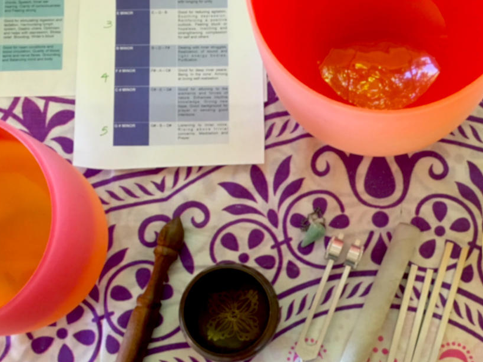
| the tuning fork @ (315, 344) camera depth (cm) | 72.9 |
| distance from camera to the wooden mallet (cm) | 72.4 |
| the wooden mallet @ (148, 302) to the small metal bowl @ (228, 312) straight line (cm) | 8.3 |
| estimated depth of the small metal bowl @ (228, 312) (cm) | 74.0 |
